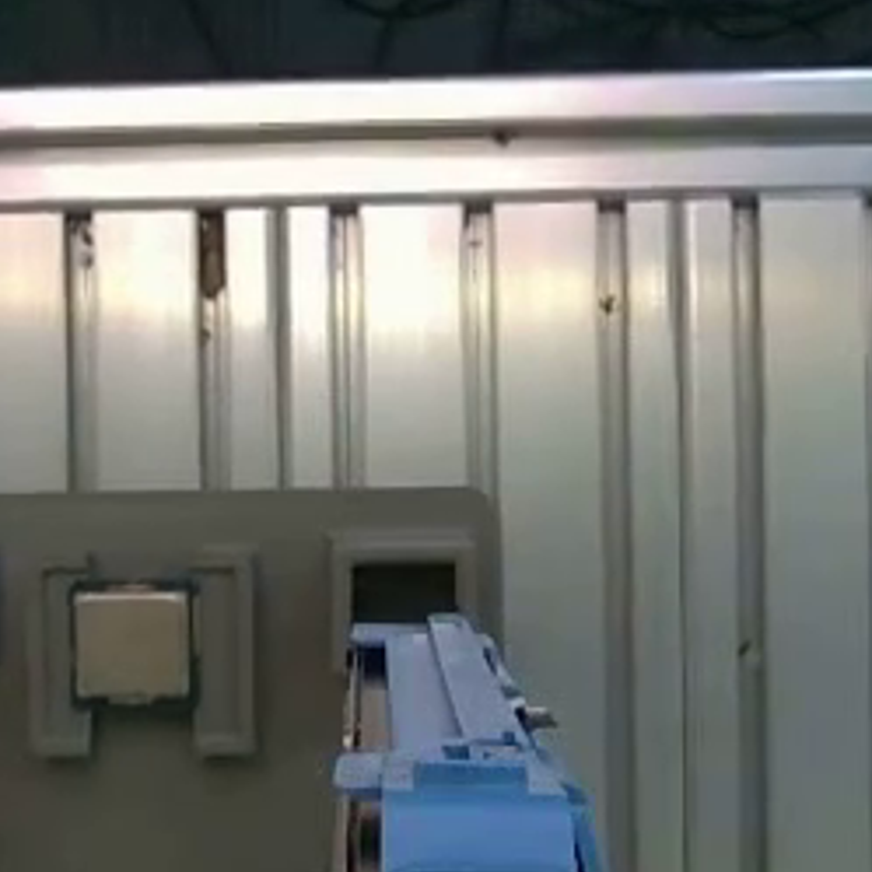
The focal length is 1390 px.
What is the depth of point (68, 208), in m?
0.419
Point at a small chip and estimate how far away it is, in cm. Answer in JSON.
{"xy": [131, 642], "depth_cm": 39.5}
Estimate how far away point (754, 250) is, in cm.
41.9
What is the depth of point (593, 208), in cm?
41.6
